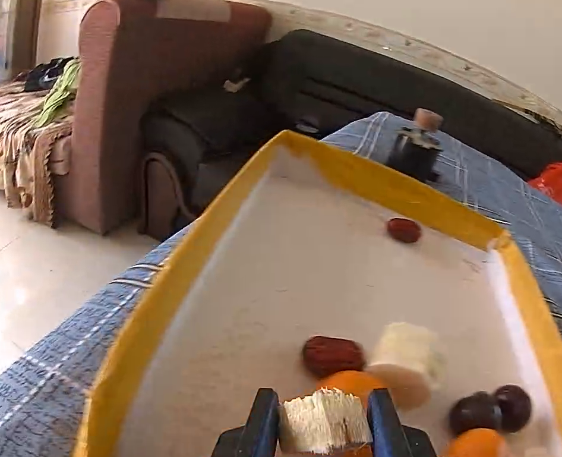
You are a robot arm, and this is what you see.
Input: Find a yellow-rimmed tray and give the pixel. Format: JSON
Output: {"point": [543, 320]}
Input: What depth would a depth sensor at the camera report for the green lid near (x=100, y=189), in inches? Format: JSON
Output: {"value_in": null}
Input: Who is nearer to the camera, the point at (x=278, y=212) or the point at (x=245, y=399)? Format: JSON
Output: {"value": "point at (x=245, y=399)"}
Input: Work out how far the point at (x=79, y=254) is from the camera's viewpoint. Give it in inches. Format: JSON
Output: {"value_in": 50.4}
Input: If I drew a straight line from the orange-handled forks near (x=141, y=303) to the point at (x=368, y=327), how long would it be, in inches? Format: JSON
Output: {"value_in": null}
